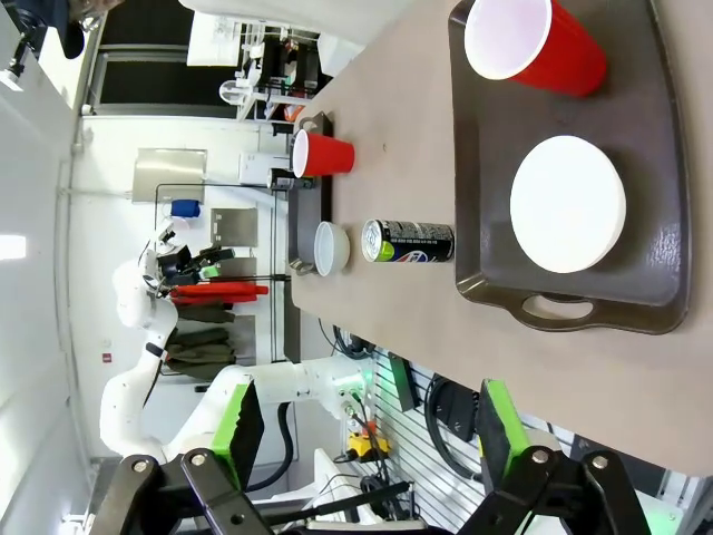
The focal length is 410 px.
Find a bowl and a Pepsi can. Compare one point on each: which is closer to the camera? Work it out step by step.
Bowl: at (568, 203), depth: about 27.9 cm
Pepsi can: at (411, 241), depth: about 49.4 cm
Compare the depths: 27.9 < 49.4
Answer: bowl
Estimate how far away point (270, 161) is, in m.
3.676
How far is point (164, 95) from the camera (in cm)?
350.6
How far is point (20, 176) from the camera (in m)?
2.265
